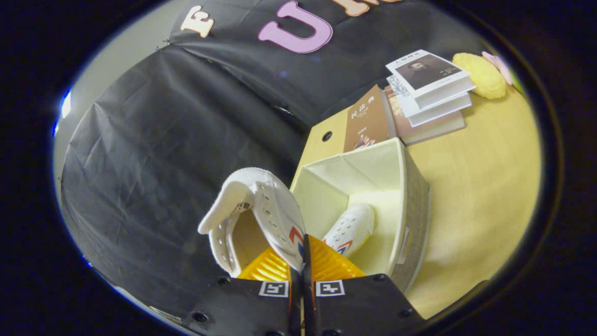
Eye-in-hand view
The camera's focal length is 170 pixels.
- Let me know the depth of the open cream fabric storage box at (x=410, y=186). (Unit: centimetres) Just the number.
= 14.6
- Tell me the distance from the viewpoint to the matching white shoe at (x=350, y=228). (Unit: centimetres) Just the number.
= 27.0
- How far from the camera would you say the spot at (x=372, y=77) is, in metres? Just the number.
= 0.663
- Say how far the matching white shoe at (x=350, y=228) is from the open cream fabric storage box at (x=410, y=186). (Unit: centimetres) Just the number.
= 16.2
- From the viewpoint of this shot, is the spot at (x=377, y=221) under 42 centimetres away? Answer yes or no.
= yes
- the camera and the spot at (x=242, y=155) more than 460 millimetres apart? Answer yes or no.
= yes
